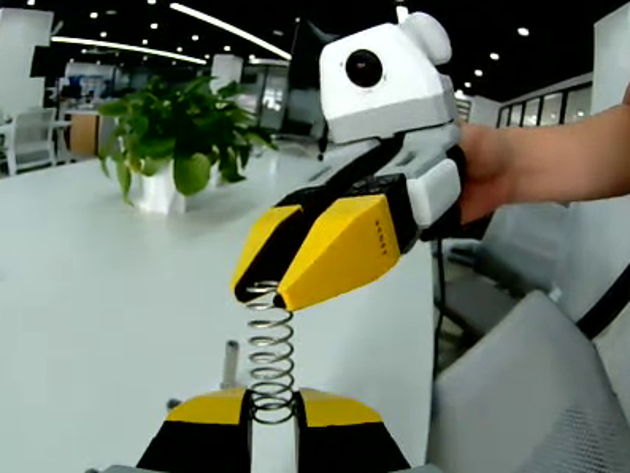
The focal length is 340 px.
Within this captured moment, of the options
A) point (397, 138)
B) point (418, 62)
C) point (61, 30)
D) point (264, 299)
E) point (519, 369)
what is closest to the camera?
point (264, 299)

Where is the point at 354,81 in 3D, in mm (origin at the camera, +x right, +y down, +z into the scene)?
(25, -87, 176)

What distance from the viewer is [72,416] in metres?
0.197

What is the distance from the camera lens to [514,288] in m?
1.411

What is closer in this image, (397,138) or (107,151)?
(397,138)

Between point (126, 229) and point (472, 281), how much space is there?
1468 mm

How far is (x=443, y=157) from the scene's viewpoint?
5.54 inches

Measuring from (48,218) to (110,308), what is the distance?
0.365 meters

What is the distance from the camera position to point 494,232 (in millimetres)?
1477

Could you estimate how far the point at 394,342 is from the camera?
41.7 centimetres

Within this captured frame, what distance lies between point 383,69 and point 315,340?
313 mm

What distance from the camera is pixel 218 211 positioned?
2.434ft

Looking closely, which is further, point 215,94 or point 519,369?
point 215,94

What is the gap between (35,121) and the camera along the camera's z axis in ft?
6.775

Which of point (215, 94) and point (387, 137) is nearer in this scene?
point (387, 137)

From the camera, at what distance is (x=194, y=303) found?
0.400m

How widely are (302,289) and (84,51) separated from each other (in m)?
7.008

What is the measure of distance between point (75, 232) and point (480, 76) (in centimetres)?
656.7

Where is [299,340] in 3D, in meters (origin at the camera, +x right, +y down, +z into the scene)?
(-0.017, 0.122, 0.383)

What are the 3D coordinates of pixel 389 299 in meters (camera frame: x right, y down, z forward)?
(0.121, 0.099, 0.525)

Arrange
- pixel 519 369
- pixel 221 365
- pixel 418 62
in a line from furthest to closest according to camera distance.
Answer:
pixel 221 365
pixel 519 369
pixel 418 62

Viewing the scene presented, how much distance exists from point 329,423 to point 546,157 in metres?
0.236

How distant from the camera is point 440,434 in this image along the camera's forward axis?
0.941ft
